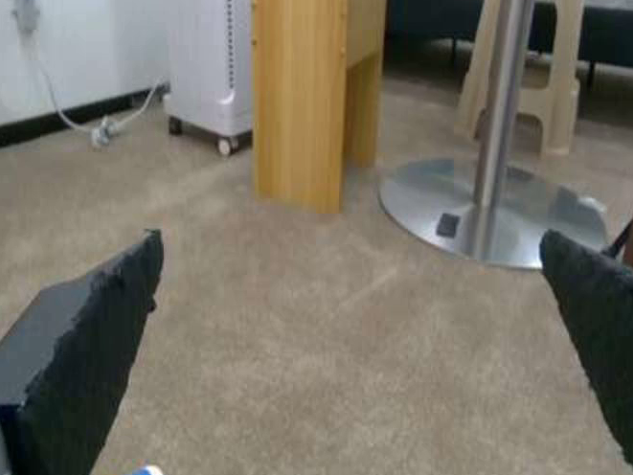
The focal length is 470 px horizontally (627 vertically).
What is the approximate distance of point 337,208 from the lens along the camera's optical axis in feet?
3.73

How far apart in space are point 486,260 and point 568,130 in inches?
31.43

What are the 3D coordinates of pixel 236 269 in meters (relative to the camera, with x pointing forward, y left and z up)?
(0.930, 0.162, -0.048)

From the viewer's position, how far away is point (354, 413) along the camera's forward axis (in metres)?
0.65

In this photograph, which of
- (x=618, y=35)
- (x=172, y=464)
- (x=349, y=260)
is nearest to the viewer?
(x=172, y=464)

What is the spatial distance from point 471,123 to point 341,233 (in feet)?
2.75

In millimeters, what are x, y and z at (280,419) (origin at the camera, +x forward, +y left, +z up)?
(632, 50, -188)

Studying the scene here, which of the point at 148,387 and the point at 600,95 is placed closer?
the point at 148,387

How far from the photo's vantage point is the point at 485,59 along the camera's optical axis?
159.8 centimetres

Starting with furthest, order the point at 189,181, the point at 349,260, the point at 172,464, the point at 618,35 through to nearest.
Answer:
the point at 618,35 > the point at 189,181 > the point at 349,260 > the point at 172,464

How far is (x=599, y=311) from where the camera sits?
0.324ft

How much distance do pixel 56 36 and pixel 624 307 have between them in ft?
5.76

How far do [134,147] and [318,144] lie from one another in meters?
0.69

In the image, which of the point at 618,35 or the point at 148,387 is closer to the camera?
the point at 148,387

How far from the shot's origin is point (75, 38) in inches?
61.35

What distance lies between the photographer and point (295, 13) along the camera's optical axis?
1.04 meters

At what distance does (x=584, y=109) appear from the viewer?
6.668 feet

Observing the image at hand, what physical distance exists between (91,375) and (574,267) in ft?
0.34

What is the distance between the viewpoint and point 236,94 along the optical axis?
1.38 m

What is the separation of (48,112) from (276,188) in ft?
2.89

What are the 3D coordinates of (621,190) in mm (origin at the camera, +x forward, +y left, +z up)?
(1336, -891, 104)

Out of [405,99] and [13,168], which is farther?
[405,99]

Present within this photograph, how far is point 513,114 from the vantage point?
109.2 centimetres
